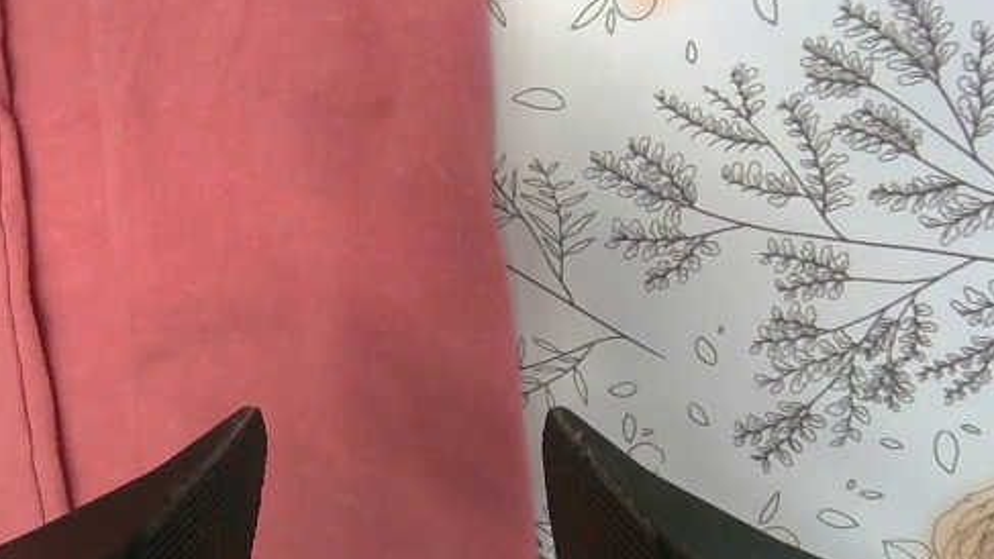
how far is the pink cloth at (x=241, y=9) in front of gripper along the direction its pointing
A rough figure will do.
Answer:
0.10 meters
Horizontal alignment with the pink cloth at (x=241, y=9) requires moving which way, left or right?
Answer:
Left
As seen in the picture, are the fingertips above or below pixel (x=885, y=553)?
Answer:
Above
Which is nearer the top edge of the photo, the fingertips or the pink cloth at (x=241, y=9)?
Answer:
The pink cloth at (x=241, y=9)
